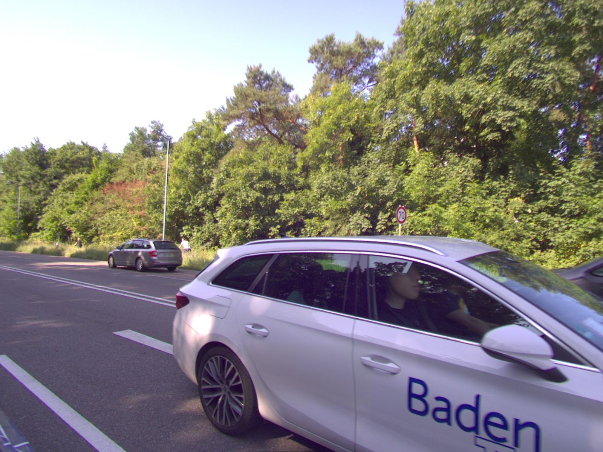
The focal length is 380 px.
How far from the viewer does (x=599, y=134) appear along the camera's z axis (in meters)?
18.9

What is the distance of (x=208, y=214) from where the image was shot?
2852 cm

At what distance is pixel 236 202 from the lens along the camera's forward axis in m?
25.1

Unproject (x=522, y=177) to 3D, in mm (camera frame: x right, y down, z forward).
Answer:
(9858, -2127, 17179)

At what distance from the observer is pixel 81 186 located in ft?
139

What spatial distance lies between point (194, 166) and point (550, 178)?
76.1 feet

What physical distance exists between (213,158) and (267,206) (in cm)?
902

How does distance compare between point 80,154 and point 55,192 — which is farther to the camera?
point 80,154

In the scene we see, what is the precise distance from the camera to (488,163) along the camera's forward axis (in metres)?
18.1

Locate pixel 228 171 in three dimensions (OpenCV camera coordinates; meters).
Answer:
(-5.46, -3.91, 27.77)

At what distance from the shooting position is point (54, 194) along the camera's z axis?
48.4m

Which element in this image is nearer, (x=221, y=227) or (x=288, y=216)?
(x=288, y=216)

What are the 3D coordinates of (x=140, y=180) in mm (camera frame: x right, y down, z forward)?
(-15287, -4170, 35044)

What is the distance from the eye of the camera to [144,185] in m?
33.2

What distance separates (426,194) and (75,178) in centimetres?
4822

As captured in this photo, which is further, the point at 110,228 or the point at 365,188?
the point at 110,228

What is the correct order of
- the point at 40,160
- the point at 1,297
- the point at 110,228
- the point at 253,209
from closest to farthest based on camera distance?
the point at 1,297, the point at 253,209, the point at 110,228, the point at 40,160

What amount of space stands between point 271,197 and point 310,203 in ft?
9.88

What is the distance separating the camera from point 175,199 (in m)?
29.7

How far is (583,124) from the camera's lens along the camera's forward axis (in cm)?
1740

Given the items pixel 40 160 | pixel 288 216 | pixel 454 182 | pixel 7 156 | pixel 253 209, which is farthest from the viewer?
pixel 7 156

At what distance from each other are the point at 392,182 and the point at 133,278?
39.5 feet

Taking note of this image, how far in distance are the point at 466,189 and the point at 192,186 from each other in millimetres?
21878
